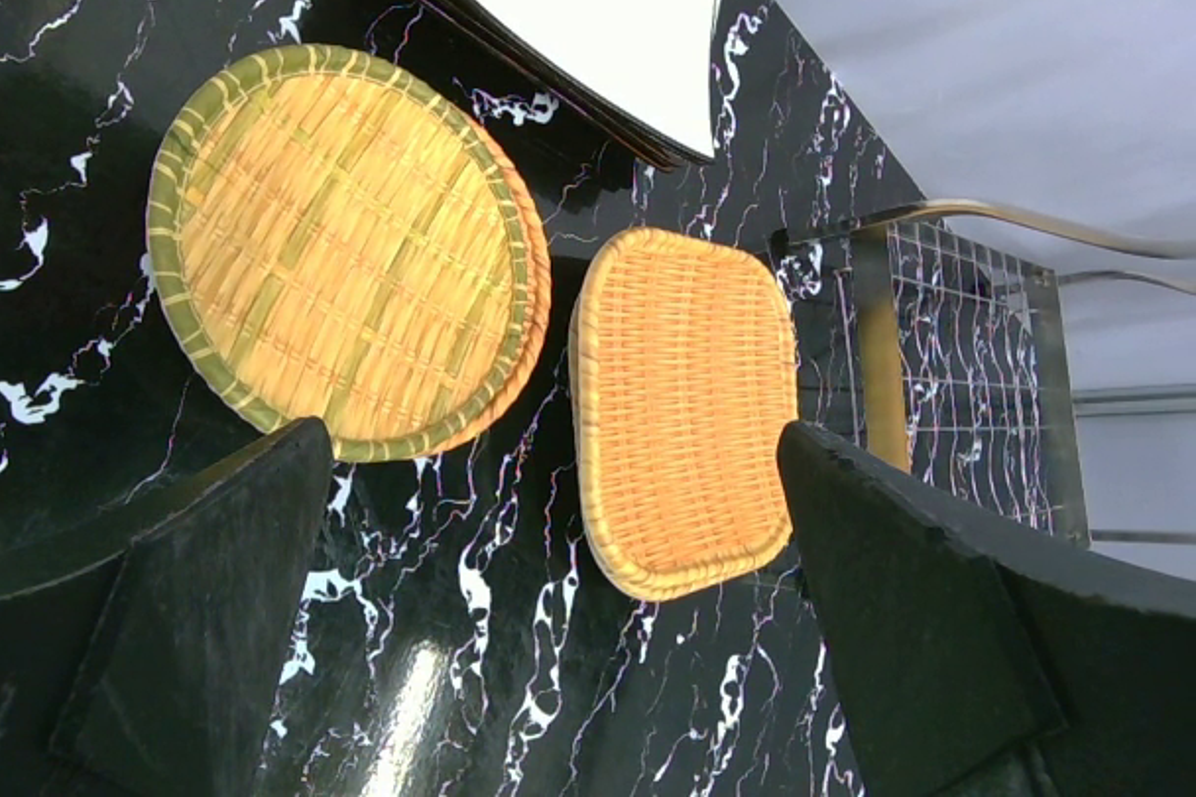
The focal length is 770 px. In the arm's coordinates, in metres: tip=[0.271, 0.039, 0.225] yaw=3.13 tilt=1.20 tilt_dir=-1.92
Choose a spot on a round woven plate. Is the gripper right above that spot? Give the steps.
Round woven plate: pixel (345, 241)
Where the gripper would land: (218, 459)
Gap right in the picture ≈ 0.037 m
Gap up in the picture ≈ 0.095 m
Picture right, in the arm's axes = (cos(yaw), sin(yaw)) = (cos(3.13), sin(3.13)) = (-1.000, 0.012)
Picture up, in the arm's axes = (-sin(yaw), cos(yaw)) = (-0.012, -1.000)
Move = gap right × picture right + gap up × picture up = 0.037 × (-1.000, 0.012) + 0.095 × (-0.012, -1.000) = (-0.038, -0.095) m
New position = tip + move = (0.271, 0.039) + (-0.038, -0.095) = (0.233, -0.056) m
Distance to move = √((-0.038)² + (-0.095)²) = 0.102 m
Lined up (within 0.02 m)? 0.102 ≥ 0.02, so no
